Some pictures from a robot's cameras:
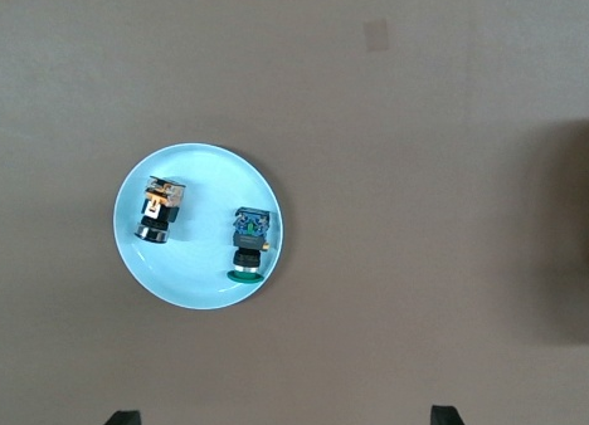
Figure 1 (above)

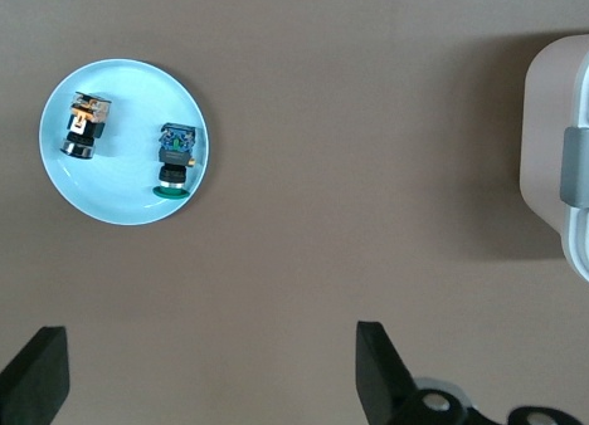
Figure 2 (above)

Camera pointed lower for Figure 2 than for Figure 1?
yes

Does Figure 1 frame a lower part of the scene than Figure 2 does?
no

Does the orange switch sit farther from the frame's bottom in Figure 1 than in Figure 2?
no

